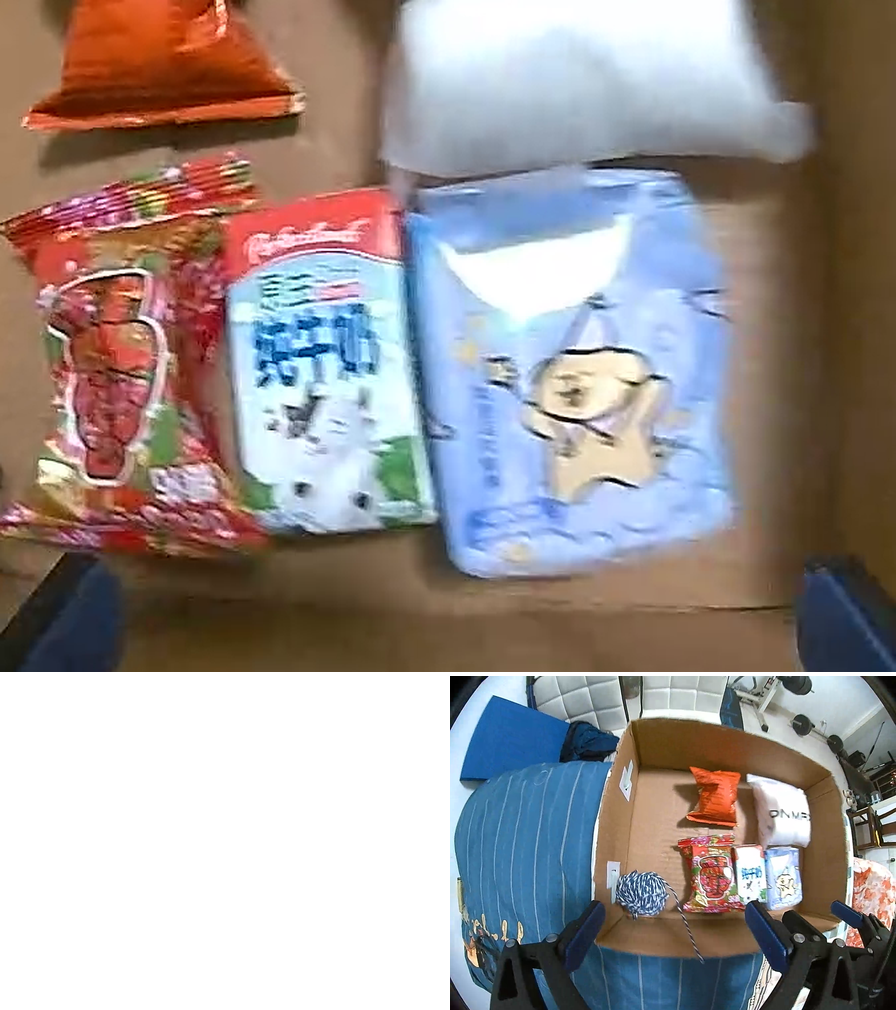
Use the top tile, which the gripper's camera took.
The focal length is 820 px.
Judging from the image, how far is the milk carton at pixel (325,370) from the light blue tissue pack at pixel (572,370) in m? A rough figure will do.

Roughly 0.06 metres.

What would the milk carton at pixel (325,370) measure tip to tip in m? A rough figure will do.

I'd guess 0.09 metres.

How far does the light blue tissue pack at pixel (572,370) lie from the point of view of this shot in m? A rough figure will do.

About 0.20 metres from the camera.

